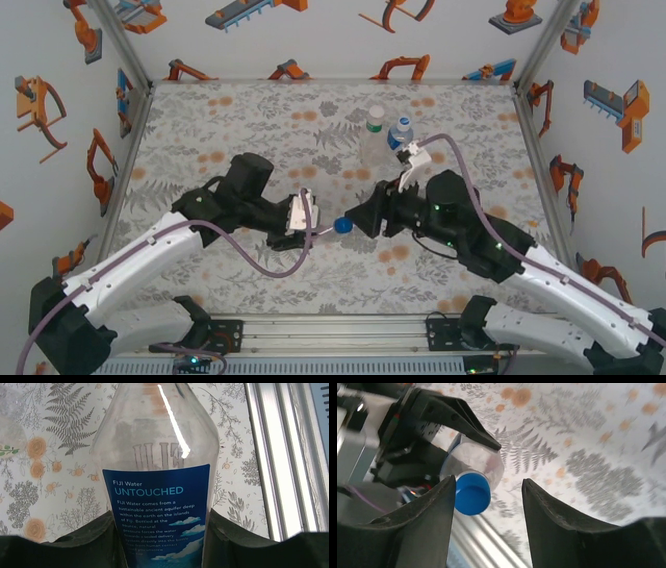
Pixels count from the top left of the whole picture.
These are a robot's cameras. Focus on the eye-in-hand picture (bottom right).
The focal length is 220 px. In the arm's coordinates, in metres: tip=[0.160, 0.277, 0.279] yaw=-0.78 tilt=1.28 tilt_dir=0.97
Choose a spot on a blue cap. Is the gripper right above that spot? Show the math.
Blue cap: at (473, 494)
Spot straight below the gripper: (573, 512)
Offset right in the image ≈ -0.018 m
Offset up in the image ≈ -0.006 m, after correcting for the viewing angle (in raw pixels, the point is above the landing spot)
Image right, in the arm's axes = (cos(yaw), sin(yaw)) = (cos(-0.78), sin(-0.78)) = (0.711, -0.703)
Image up, in the arm's axes = (-sin(yaw), cos(yaw)) = (0.703, 0.711)
Move = offset right × image right + offset up × image up = -0.018 × (0.711, -0.703) + (-0.006) × (0.703, 0.711) = (-0.017, 0.008) m
New position = tip + move = (0.160, 0.277) + (-0.017, 0.008) = (0.143, 0.285) m
Length of the move = √((-0.017)² + 0.008²) = 0.019 m
Lined up (within 0.02 m)? 0.019 < 0.02, so yes
